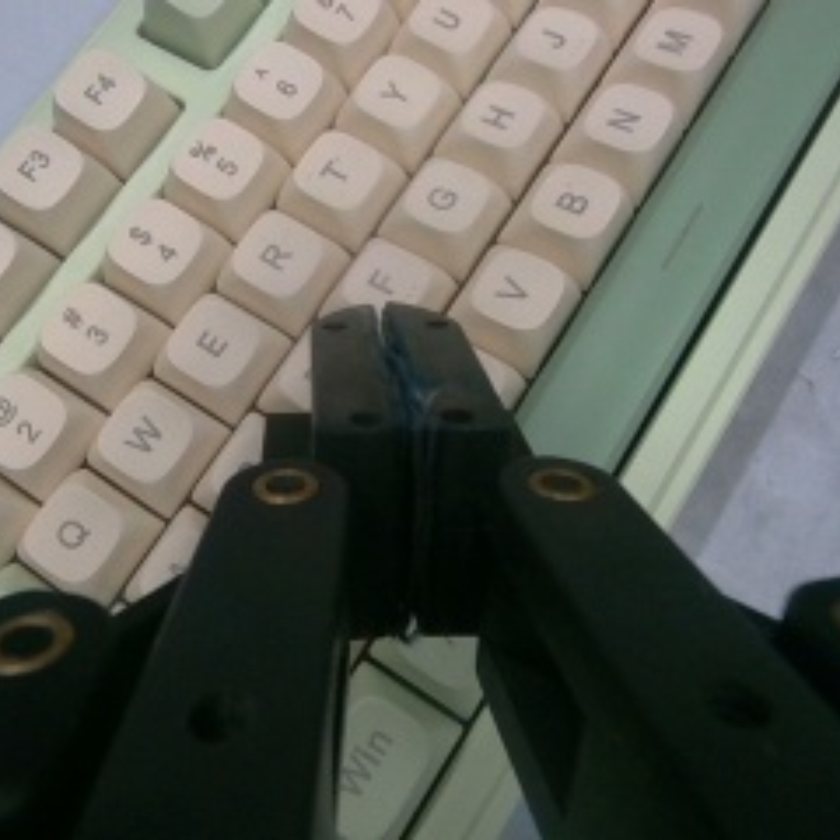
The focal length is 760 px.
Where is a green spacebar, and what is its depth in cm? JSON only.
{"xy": [589, 404], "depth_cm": 11.7}
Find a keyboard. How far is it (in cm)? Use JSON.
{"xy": [565, 169], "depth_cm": 12.9}
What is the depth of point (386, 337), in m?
0.109
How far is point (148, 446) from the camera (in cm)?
12.2
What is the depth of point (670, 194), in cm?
12.6
